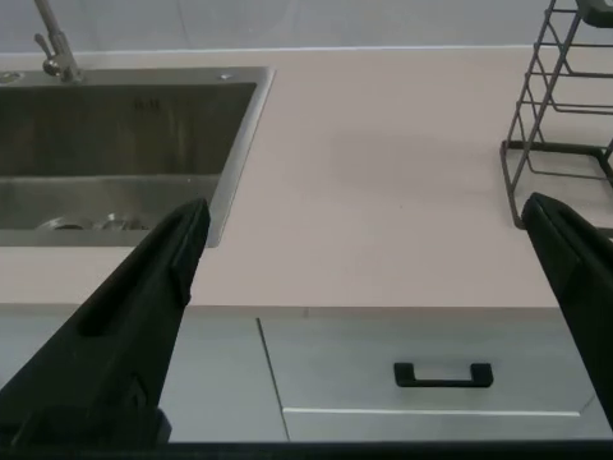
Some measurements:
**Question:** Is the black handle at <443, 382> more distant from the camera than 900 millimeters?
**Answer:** no

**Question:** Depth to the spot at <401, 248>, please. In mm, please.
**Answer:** 377

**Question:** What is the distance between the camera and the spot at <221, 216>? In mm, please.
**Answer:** 436

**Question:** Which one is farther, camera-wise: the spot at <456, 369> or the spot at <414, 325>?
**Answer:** spot at <456, 369>

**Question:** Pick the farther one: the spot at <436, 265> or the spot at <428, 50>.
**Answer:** spot at <428, 50>

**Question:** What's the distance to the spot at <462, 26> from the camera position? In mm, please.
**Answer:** 724

